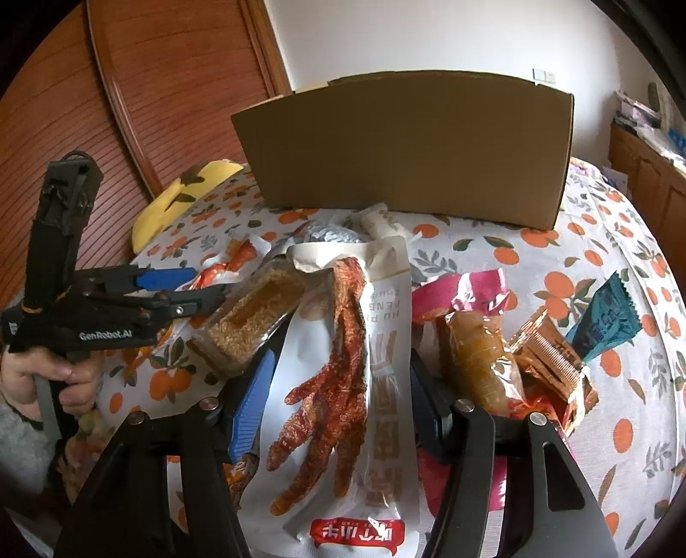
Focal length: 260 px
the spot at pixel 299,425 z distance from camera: 8.8 centimetres
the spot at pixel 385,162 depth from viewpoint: 19.6 centimetres
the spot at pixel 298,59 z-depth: 151.8 centimetres
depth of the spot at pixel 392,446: 7.7 centimetres
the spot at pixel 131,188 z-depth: 57.6 centimetres
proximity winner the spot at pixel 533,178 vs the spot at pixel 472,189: the spot at pixel 533,178
